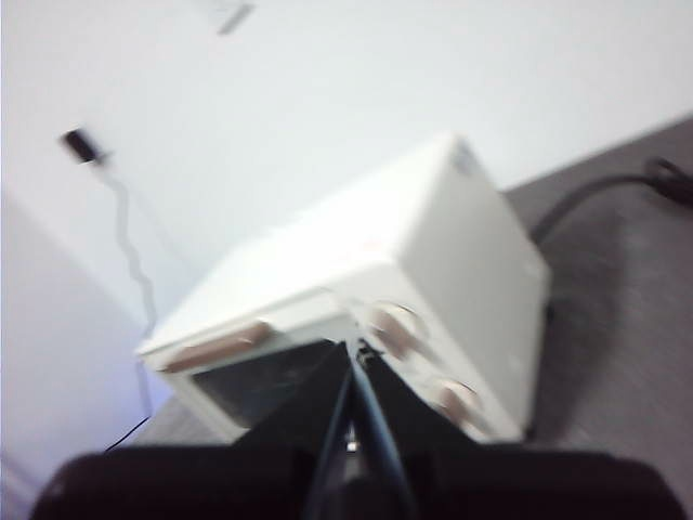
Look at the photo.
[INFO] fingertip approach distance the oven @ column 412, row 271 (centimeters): 17.9
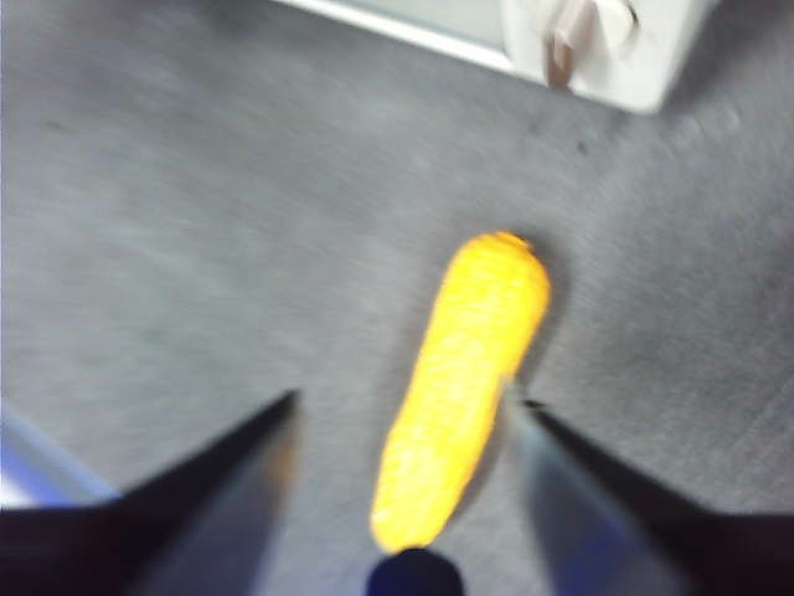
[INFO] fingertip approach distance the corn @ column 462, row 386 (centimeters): 7.7
